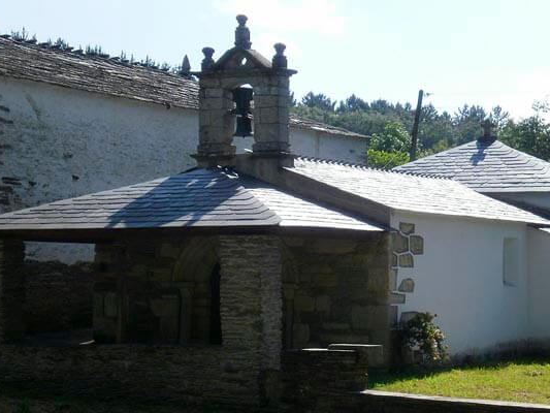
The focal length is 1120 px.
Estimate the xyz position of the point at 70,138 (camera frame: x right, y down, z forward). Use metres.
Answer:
(-4.06, -1.34, 22.47)

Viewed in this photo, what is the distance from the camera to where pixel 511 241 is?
69.1 ft

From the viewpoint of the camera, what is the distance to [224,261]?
14427 millimetres

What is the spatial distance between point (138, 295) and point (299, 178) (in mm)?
3111

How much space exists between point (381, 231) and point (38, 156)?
8.20 meters

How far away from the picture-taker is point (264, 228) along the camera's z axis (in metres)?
14.2

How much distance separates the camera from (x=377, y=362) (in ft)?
44.3

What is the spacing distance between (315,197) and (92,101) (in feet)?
24.7

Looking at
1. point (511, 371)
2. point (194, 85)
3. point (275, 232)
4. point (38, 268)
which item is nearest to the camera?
point (275, 232)

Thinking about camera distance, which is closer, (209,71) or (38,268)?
(209,71)

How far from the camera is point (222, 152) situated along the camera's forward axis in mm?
17953

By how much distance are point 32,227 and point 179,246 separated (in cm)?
259

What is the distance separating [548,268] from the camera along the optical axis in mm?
21048

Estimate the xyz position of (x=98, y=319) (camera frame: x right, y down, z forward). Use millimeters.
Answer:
(-2806, 1798, 17967)

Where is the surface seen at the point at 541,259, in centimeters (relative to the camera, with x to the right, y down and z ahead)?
(507, 101, 2118)

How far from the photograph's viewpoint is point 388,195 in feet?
58.9

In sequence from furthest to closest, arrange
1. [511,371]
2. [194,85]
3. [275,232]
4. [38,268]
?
[194,85] > [38,268] > [511,371] > [275,232]

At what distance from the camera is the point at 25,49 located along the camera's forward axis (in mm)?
23281

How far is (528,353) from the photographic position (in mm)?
20954

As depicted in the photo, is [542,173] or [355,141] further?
[355,141]

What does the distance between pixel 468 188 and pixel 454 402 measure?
38.2ft

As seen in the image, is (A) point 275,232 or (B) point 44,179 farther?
(B) point 44,179

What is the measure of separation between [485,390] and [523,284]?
6936 millimetres
